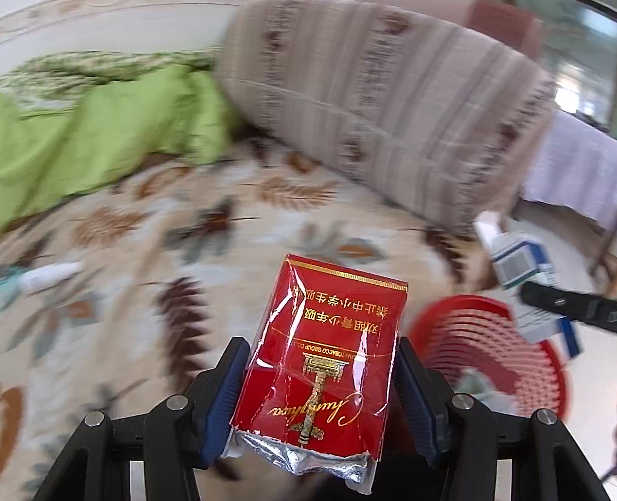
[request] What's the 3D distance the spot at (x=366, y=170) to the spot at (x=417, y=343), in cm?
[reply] 36.3
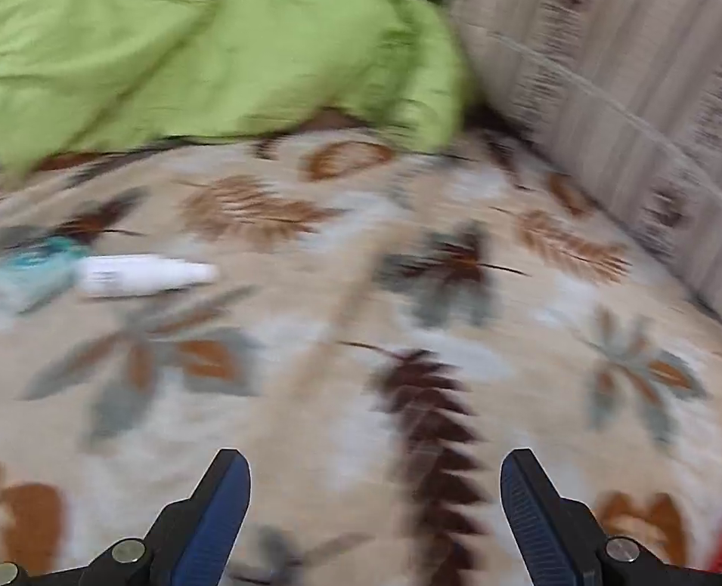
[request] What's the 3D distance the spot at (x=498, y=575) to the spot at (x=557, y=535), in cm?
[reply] 14.8
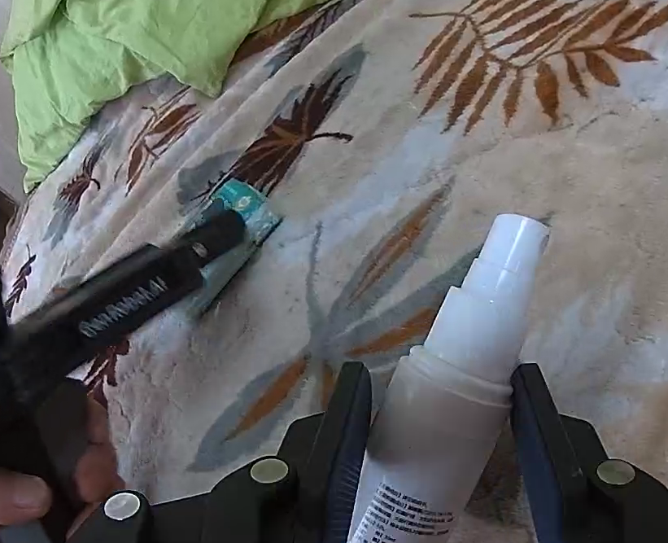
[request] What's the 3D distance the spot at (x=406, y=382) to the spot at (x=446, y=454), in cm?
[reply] 1.9
